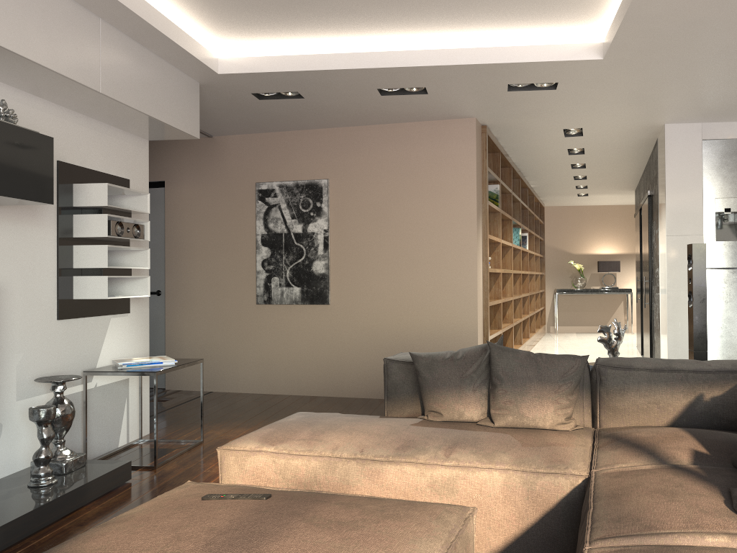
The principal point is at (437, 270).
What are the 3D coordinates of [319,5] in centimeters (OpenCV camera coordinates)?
(-69, -154, 369)

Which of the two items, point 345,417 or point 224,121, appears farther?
point 224,121

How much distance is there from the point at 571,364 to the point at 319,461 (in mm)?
1210

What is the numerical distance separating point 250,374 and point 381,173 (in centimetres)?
230

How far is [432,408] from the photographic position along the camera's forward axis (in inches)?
117

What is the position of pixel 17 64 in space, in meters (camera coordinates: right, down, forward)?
(-1.95, -0.95, 2.93)

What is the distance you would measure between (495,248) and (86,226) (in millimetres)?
4049

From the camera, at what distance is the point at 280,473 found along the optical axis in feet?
8.53

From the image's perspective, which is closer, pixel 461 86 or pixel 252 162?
pixel 461 86

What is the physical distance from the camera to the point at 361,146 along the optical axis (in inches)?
229

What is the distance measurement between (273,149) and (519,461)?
4.52 metres

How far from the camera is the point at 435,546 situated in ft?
5.45

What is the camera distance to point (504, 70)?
169 inches

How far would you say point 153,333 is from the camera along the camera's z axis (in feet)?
21.1

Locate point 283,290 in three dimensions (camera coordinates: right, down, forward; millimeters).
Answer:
(-1464, 192, 5981)

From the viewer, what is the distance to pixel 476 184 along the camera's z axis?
5568 mm

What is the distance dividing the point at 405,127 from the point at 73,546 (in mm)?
4591

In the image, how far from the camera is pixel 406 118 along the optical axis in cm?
557

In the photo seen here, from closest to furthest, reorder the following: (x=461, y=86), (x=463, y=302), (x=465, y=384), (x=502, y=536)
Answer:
(x=502, y=536) < (x=465, y=384) < (x=461, y=86) < (x=463, y=302)

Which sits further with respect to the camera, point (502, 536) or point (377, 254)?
point (377, 254)

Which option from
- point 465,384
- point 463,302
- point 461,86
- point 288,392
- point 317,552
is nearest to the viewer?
point 317,552

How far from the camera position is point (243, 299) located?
20.1ft

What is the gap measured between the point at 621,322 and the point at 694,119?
7230mm
